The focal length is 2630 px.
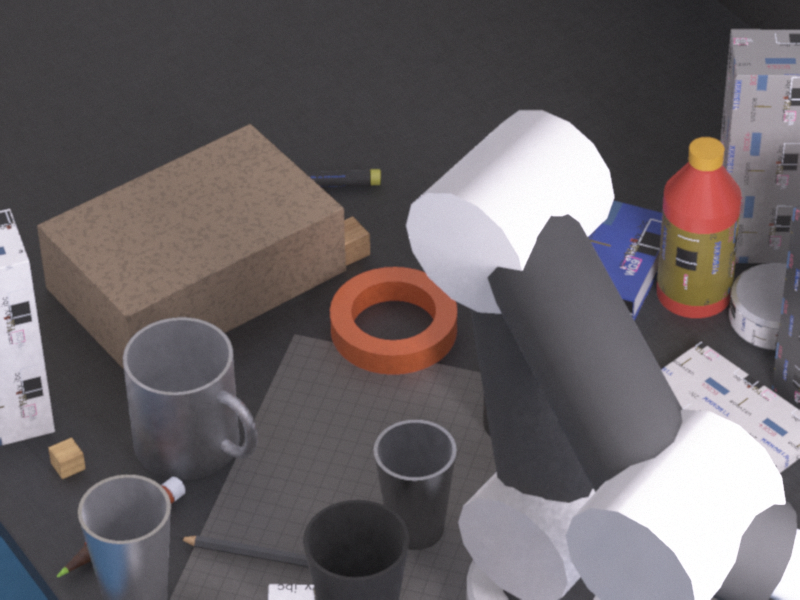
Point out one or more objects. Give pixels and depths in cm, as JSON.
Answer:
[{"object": "box", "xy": [763, 139], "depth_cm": 231.6}, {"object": "cube", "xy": [67, 458], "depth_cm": 222.4}]

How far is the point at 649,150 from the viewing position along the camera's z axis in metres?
2.536

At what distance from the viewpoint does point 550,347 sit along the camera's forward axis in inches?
70.11

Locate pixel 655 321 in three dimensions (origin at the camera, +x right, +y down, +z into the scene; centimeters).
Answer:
(23.0, 1.9, 236.6)

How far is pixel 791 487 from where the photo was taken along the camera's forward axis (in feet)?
7.280

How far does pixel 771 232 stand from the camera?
7.847 ft

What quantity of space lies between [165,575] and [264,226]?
0.383 meters

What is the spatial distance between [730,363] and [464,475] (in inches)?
10.37

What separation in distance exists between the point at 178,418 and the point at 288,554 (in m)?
0.146

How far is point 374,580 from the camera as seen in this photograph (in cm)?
202.4

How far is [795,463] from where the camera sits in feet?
7.345

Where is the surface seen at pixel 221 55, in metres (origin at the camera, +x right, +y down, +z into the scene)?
(-0.180, -0.247, 2.651)

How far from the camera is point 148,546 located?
2.049 m

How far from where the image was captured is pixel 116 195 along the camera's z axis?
93.71 inches

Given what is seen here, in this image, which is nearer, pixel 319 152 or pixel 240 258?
pixel 240 258

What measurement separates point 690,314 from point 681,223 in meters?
0.106

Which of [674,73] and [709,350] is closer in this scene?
[709,350]

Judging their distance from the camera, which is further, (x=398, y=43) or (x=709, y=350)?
(x=398, y=43)
